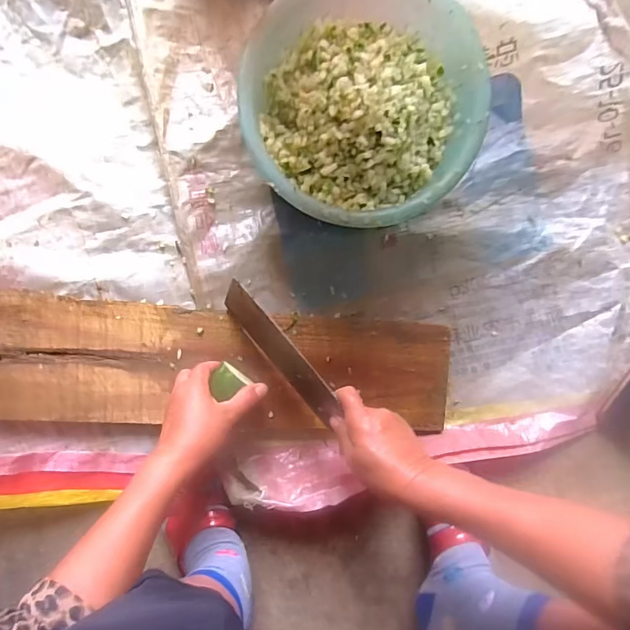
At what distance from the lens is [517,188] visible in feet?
2.069

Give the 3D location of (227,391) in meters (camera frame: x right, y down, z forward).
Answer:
(-0.097, 0.086, 0.471)

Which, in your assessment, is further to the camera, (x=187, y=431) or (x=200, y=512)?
(x=200, y=512)

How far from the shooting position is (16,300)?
1.682 feet

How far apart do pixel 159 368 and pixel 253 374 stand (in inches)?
4.65

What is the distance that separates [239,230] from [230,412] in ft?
0.804

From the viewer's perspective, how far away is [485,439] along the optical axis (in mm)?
578

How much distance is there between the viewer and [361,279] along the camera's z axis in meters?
0.594

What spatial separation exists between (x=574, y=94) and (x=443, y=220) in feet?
0.692

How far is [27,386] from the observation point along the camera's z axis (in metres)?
0.504

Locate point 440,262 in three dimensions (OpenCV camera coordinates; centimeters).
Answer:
(15.5, -6.0, 60.5)

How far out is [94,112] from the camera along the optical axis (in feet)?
1.845

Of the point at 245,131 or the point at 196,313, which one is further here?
the point at 196,313

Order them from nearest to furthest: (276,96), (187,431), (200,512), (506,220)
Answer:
(187,431) < (200,512) < (276,96) < (506,220)

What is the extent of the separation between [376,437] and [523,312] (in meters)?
0.307

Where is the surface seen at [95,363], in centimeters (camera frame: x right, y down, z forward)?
(-27.4, 6.2, 51.9)

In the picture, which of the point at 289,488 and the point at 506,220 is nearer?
the point at 289,488

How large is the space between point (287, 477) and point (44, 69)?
590 mm

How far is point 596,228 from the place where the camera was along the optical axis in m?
0.616

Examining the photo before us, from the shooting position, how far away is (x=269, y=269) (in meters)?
0.580

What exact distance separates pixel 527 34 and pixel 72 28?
541mm

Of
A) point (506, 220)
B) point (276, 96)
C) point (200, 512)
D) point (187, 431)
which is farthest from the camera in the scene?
point (506, 220)

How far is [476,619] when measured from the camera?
1.492 ft
